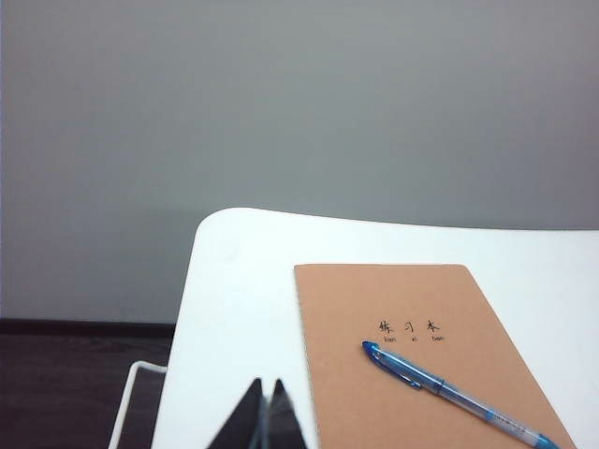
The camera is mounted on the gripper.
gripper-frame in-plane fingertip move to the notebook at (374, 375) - 59 mm to the right; 178 mm down
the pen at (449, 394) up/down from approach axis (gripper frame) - 181 mm down
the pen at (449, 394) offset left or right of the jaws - 112 mm to the right
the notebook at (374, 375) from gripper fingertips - 250 mm
